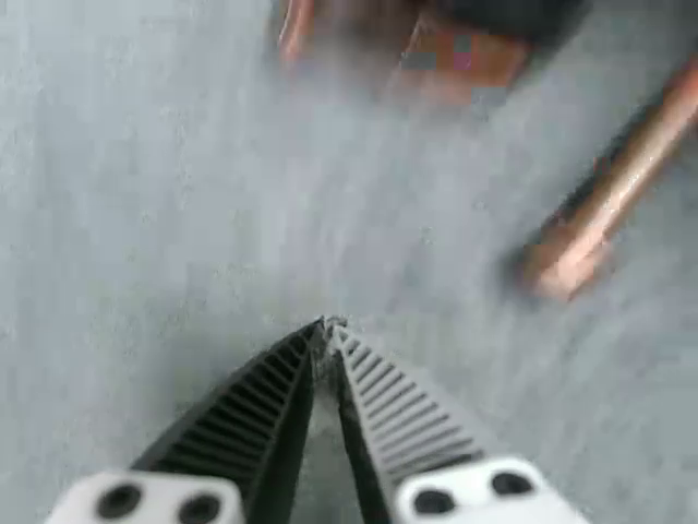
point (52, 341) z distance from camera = 0.196 m
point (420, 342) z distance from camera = 0.136 m
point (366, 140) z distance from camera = 0.147 m
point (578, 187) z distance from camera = 0.123 m
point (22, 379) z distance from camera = 0.202 m
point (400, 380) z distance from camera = 0.105 m
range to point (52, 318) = 0.197 m
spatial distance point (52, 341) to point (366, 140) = 0.149 m
